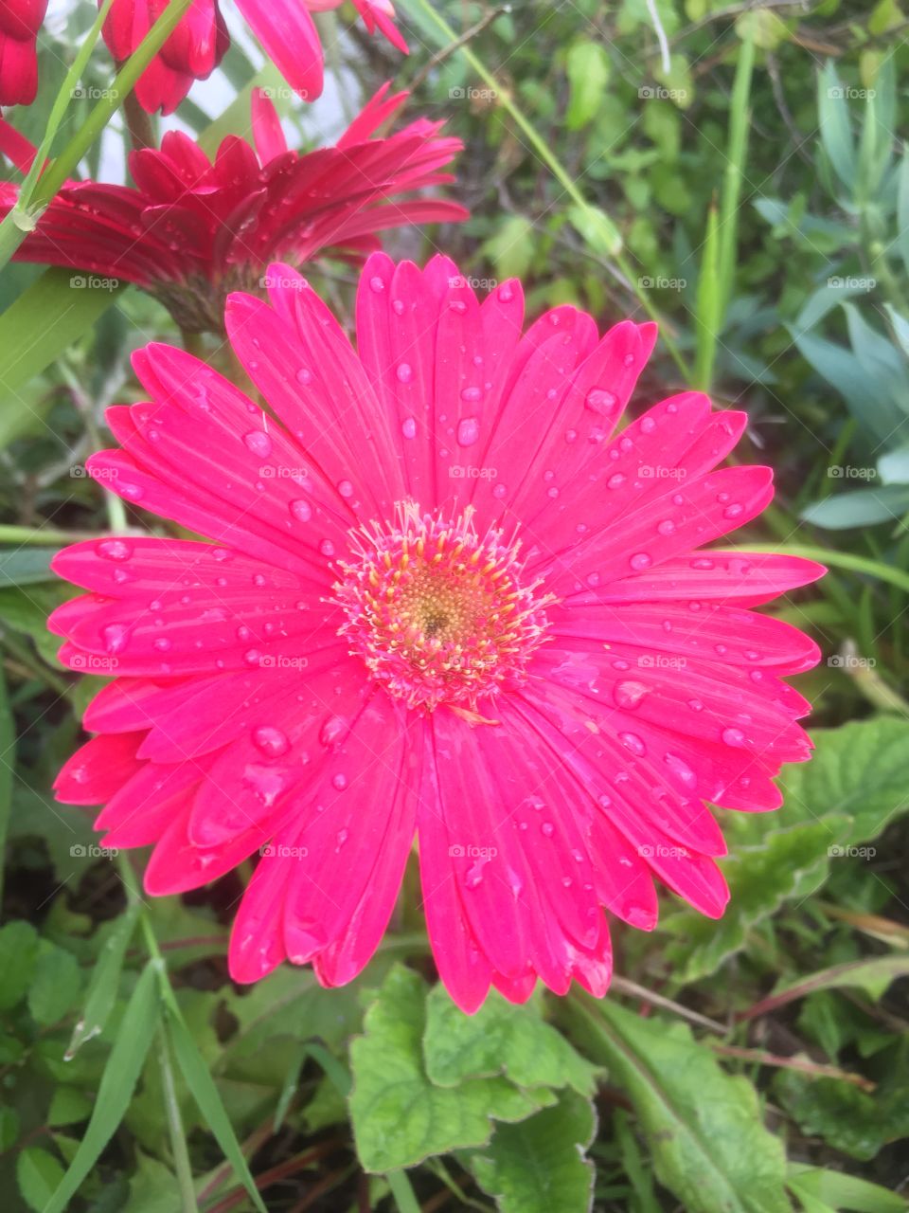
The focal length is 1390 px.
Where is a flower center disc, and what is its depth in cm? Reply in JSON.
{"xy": [439, 609], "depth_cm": 20.3}
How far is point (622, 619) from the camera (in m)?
0.190
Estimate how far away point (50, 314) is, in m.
0.171
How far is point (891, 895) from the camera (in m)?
0.231
